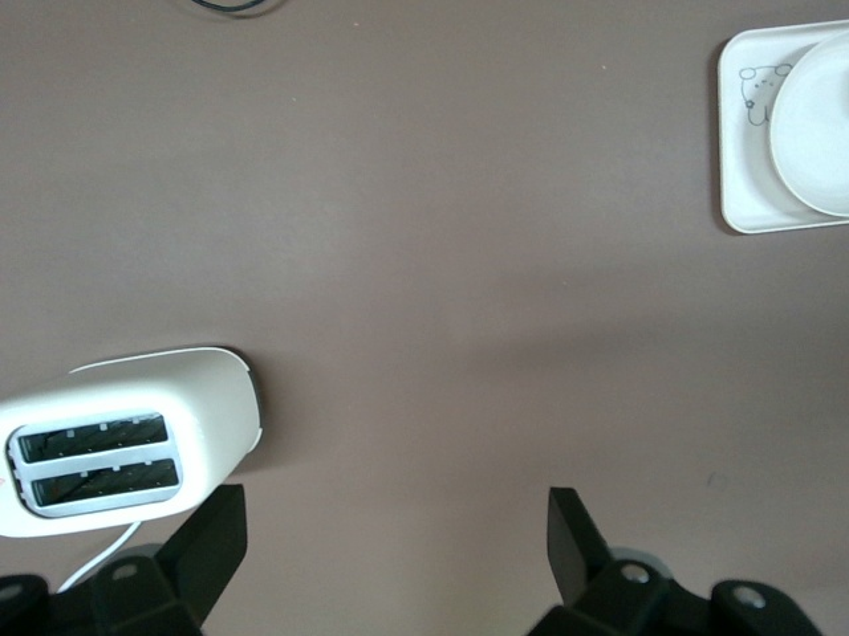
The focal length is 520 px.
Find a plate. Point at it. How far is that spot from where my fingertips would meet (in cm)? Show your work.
Where the fingertips would meet: pixel (396, 517), depth ≈ 16.4 cm
Plate: pixel (816, 126), depth ≈ 57.9 cm
Forward = object depth − fingertip depth = 57.9 − 16.4 = 41.5 cm
Right of the fingertips ≈ 45.1 cm
Down from the fingertips ≈ -28.7 cm
Total distance = √(forward² + right² + down²) = √(41.5² + 45.1² + (-28.7)²) = 67.7 cm
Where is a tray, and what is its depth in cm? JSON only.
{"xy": [743, 147], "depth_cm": 58.3}
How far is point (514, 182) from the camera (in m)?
0.584
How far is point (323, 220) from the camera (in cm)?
58.1
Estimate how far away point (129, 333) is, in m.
0.591
